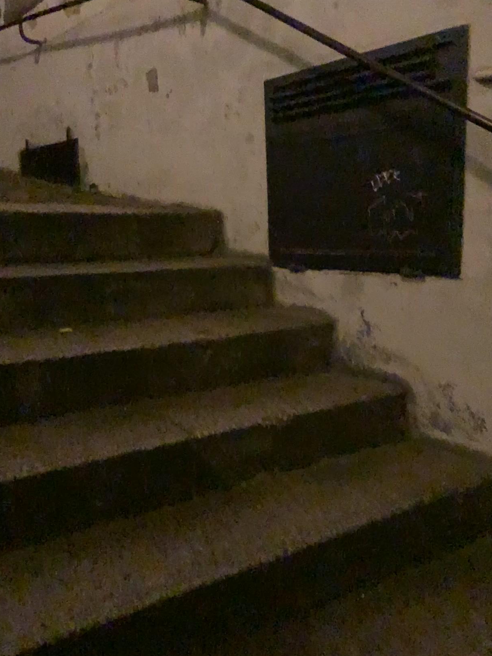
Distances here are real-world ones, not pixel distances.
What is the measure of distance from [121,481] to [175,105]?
1.72 metres

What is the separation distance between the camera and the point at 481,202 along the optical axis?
161 cm

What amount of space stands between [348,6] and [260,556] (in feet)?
5.02

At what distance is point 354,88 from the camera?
6.17 ft

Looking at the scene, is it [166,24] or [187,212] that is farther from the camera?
[166,24]

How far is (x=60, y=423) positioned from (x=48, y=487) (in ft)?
0.82

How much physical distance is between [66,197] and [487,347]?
6.00ft

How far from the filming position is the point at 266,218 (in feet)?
7.40

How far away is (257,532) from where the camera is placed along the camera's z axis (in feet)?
4.44

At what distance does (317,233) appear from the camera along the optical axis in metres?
2.06

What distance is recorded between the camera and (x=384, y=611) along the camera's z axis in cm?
134

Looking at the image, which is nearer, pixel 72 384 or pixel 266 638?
pixel 266 638

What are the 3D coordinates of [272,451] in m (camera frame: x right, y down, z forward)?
(0.07, 0.32, 1.66)

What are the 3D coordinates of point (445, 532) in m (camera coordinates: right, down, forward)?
(0.50, 0.52, 1.60)

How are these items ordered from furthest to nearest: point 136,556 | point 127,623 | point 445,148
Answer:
point 445,148 > point 136,556 > point 127,623

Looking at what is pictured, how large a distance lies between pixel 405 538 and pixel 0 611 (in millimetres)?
914

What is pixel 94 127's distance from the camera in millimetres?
3202

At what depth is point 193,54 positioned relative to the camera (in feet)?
8.18

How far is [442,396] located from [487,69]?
0.85 meters

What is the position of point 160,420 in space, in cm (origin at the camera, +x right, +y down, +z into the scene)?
(-21, 23, 160)

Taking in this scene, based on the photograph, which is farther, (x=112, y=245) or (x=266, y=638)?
(x=112, y=245)

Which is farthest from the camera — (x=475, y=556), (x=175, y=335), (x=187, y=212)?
(x=187, y=212)

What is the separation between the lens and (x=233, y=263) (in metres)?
2.23
